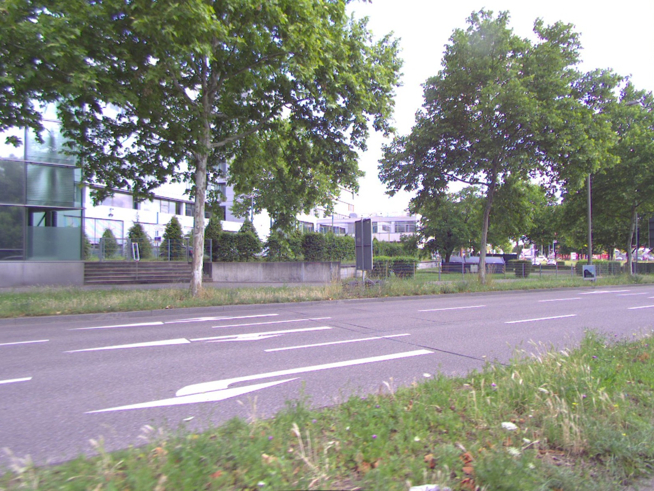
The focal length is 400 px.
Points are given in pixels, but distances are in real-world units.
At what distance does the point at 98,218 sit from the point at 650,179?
114 ft

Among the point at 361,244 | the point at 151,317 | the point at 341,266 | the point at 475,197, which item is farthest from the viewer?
the point at 475,197

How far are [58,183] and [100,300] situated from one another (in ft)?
33.4

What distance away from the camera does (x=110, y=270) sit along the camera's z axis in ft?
66.1

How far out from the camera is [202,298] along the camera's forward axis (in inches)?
488

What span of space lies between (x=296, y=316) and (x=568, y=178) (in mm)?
19486

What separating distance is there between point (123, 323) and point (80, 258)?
12.5 meters

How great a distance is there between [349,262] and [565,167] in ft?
45.0

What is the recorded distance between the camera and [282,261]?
24961 mm

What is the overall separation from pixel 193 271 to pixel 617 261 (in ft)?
147

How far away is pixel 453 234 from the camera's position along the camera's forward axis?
4069cm

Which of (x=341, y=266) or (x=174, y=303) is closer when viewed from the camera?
(x=174, y=303)

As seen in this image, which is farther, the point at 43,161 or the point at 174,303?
the point at 43,161

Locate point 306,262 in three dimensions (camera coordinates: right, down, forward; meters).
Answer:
(-1.31, 1.01, 25.82)

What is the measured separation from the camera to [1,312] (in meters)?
9.51

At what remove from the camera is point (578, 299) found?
14095 mm

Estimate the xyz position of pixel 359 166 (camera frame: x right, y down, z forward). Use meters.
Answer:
(1.31, -3.02, 16.09)

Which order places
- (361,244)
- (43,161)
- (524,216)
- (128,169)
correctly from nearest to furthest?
(128,169)
(43,161)
(524,216)
(361,244)

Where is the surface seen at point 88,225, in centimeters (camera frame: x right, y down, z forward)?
(-1170, -94, 1970)

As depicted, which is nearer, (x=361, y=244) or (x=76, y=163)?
(x=76, y=163)

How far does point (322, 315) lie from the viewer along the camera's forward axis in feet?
33.8

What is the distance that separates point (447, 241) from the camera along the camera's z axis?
1605 inches

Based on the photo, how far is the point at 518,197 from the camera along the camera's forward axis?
919 inches
